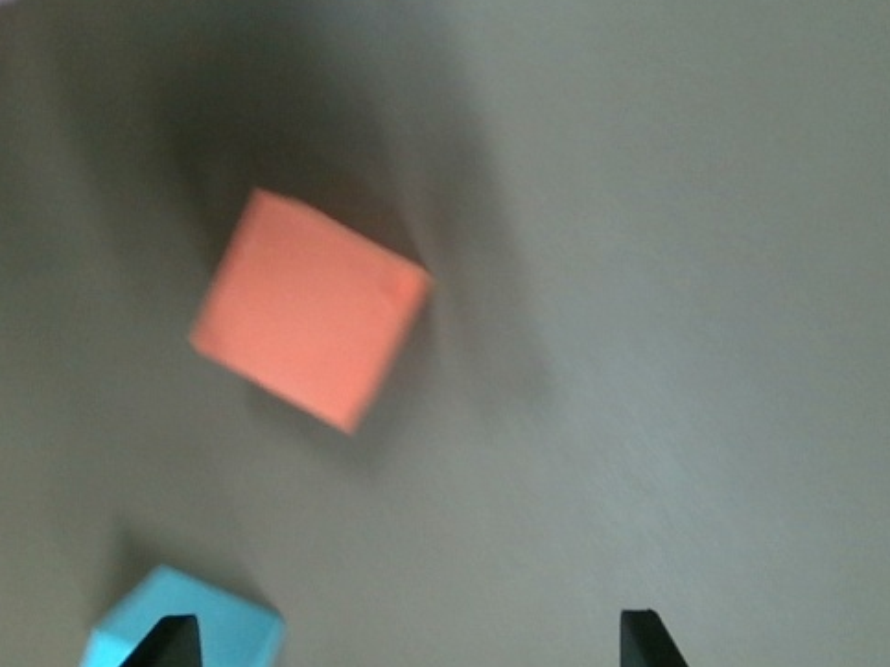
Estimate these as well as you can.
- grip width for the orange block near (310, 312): 67 millimetres
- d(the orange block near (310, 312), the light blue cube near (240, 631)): 149 millimetres
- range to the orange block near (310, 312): 247 millimetres
